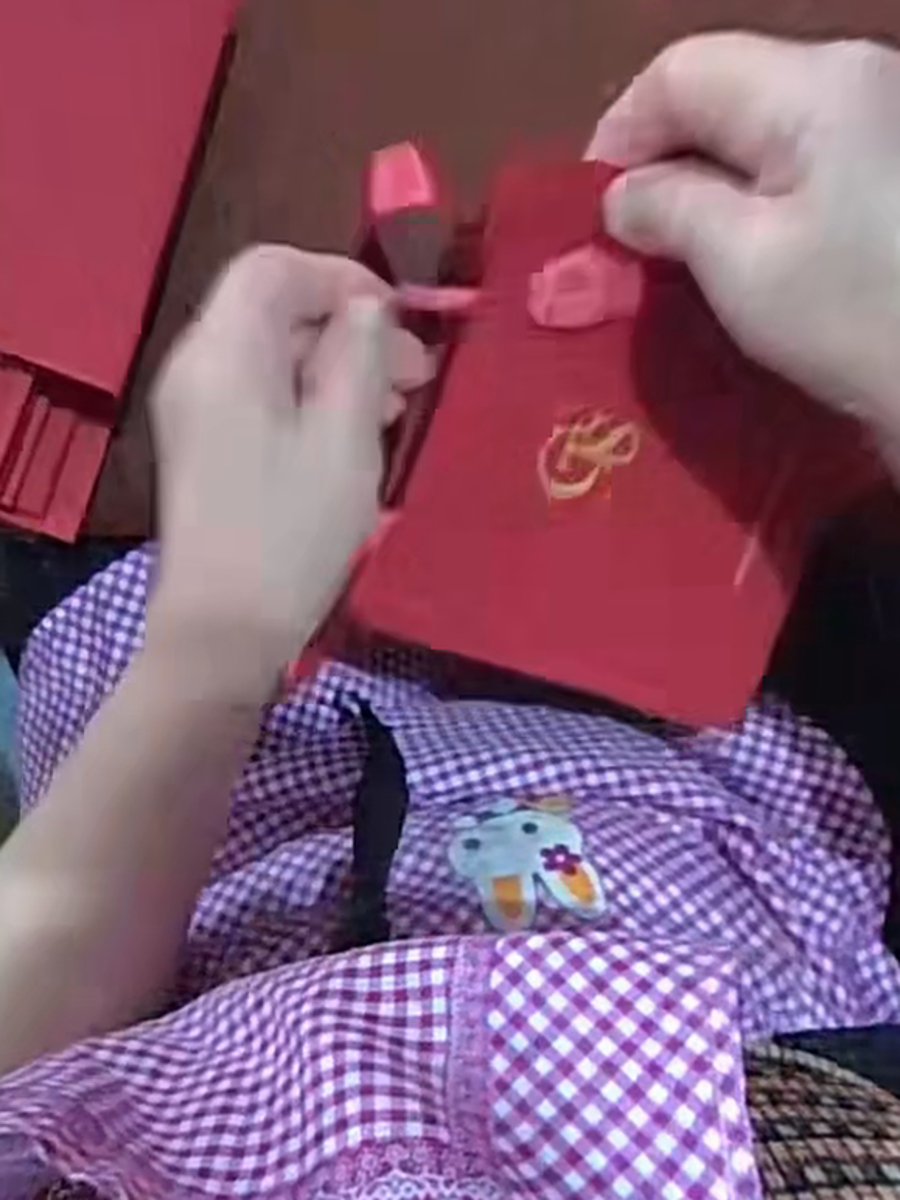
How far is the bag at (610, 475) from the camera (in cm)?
33.8
